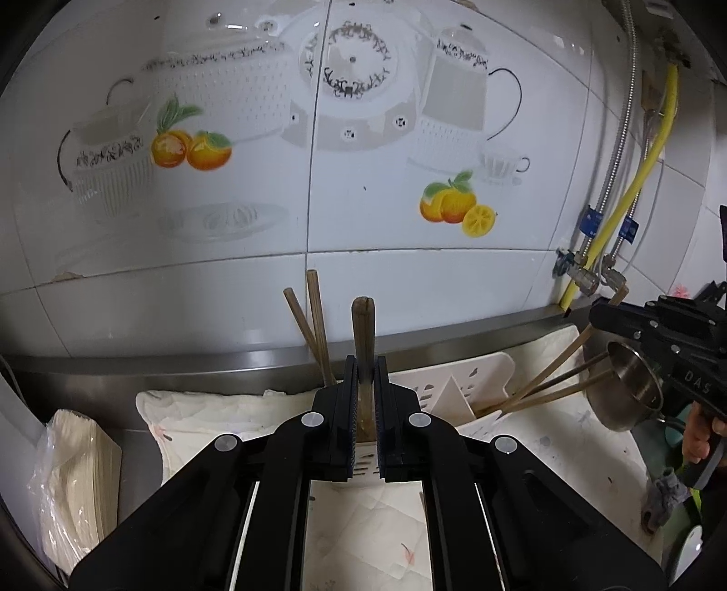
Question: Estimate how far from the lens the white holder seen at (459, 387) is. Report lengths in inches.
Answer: 11.0 inches

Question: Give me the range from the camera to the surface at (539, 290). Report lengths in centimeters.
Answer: 38.8 centimeters

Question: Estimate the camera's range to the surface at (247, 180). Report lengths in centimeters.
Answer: 18.3 centimeters

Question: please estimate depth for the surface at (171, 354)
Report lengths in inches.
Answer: 9.7 inches

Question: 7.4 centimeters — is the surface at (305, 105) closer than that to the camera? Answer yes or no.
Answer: No

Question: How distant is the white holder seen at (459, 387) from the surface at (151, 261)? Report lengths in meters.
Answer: 0.326 meters

